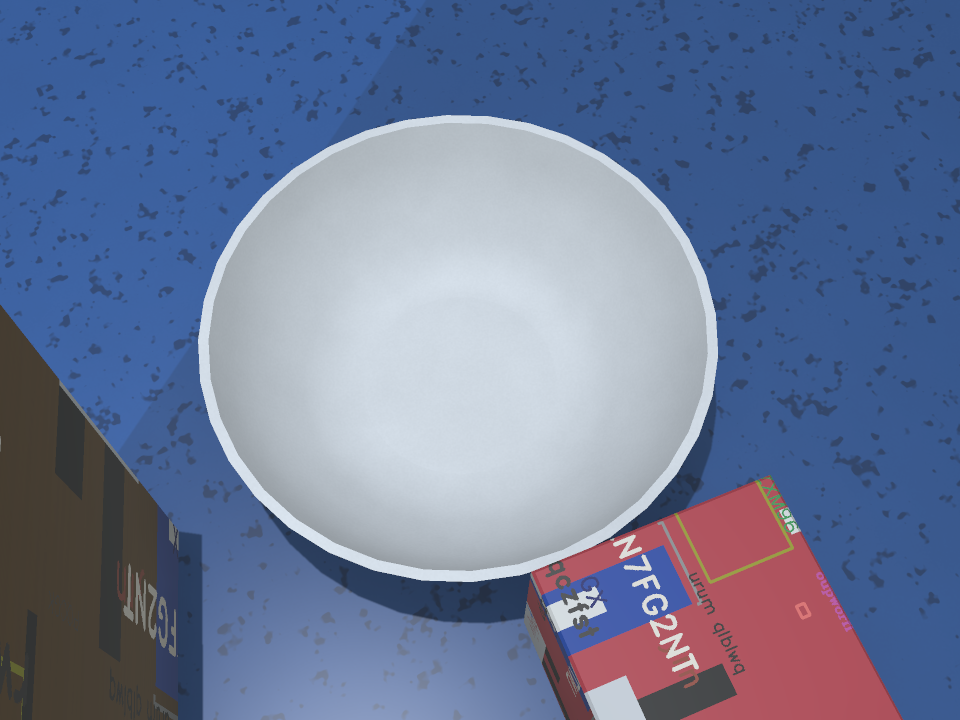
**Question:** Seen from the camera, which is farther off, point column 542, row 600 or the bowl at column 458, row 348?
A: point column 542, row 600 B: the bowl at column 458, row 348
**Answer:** B: the bowl at column 458, row 348

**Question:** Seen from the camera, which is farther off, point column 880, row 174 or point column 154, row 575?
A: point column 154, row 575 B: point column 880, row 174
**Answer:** B: point column 880, row 174

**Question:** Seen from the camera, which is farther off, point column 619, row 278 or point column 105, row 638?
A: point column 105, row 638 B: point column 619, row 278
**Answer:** B: point column 619, row 278

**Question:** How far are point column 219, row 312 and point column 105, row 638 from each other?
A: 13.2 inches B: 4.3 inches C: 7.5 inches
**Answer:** B: 4.3 inches

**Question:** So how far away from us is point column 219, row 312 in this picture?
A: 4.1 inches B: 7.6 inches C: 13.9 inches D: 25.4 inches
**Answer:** C: 13.9 inches

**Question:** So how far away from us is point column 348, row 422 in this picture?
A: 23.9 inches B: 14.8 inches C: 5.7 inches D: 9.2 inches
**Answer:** B: 14.8 inches

